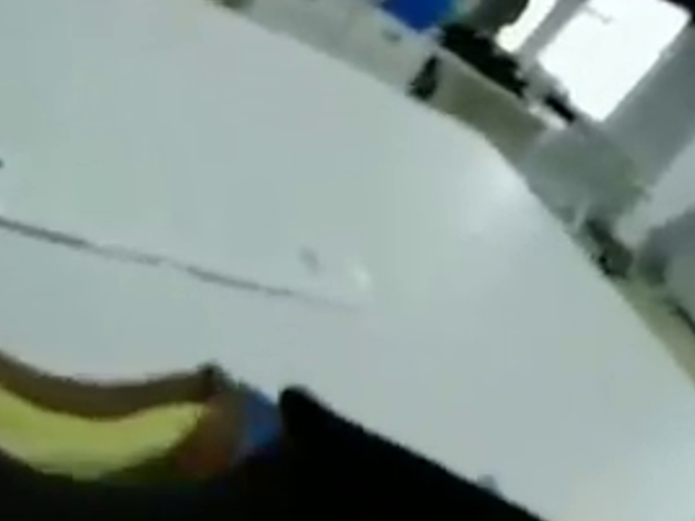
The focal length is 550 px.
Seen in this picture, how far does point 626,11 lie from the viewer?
4625mm

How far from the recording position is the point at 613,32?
467.1 centimetres

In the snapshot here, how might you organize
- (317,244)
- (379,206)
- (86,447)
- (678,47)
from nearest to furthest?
(86,447), (317,244), (379,206), (678,47)

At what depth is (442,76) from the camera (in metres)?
2.397

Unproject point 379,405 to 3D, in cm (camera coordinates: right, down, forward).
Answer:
(1.4, 6.9, 26.0)

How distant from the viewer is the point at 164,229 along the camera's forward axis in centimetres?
28.6

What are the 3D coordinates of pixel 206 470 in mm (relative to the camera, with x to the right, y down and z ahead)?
(-53, 67, 176)

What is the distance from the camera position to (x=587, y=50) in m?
4.850

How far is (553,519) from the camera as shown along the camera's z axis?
0.241 m

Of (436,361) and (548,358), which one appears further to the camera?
(548,358)

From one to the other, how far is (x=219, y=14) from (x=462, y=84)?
1871mm

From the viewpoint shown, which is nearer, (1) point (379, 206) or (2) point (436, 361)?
(2) point (436, 361)

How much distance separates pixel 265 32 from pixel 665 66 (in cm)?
414.6

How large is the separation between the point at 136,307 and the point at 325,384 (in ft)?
0.313

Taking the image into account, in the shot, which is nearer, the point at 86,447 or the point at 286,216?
the point at 86,447

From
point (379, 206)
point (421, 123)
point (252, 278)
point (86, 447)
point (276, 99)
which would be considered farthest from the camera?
point (421, 123)

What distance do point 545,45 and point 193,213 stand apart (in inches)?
228.67

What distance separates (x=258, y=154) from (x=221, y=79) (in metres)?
0.141

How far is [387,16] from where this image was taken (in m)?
2.142

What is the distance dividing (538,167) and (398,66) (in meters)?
0.767

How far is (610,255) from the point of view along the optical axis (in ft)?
10.974

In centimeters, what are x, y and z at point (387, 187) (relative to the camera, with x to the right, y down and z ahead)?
(3.5, -6.6, 50.6)

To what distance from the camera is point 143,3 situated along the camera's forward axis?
0.575m
